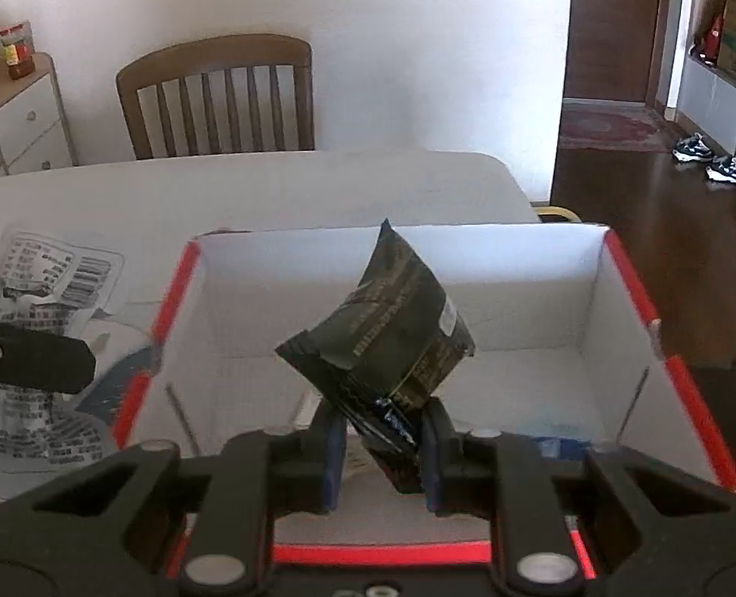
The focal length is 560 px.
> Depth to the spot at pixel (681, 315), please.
154.9 cm
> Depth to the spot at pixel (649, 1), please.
245.0 cm
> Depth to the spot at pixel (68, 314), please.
17.8 cm
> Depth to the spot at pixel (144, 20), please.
114.6 cm
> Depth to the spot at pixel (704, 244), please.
182.0 cm
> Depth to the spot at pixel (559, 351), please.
40.5 cm
